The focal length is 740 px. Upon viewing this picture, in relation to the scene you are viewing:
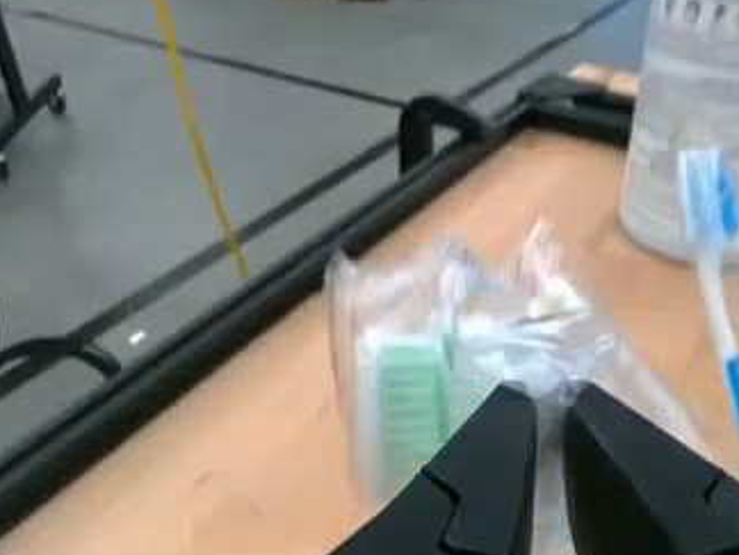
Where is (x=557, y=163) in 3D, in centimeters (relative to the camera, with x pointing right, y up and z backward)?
(14.6, 8.8, -55.6)

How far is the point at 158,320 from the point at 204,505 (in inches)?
61.14

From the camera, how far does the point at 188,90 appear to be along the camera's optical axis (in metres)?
3.032

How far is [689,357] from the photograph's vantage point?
0.366 m

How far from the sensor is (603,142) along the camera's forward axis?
0.581m

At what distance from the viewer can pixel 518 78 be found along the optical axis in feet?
9.923

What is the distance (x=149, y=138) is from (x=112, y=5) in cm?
171.9

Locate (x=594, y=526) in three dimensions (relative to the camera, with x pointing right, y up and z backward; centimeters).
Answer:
(2.6, -2.9, -8.3)

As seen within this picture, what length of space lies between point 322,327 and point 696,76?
0.798 feet

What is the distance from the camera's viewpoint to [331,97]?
2.931m

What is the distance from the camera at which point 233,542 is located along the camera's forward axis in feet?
0.970

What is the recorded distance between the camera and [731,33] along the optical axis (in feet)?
1.170

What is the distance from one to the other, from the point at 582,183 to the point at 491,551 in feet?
1.643

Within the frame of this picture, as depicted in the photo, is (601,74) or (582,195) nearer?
(582,195)

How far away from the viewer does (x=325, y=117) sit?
109.49 inches

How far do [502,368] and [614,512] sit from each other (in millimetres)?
37

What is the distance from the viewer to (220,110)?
284.8 cm

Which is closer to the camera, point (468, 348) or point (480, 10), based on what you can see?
point (468, 348)

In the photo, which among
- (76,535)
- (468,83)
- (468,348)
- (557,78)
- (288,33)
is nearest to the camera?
(468,348)

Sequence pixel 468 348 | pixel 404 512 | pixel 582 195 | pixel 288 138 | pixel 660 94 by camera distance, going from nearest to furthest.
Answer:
pixel 404 512 < pixel 468 348 < pixel 660 94 < pixel 582 195 < pixel 288 138

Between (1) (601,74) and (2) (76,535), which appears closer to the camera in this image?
(2) (76,535)

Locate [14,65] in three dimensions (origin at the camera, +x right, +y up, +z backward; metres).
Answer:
(-1.135, 0.690, -2.569)

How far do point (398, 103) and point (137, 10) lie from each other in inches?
71.80
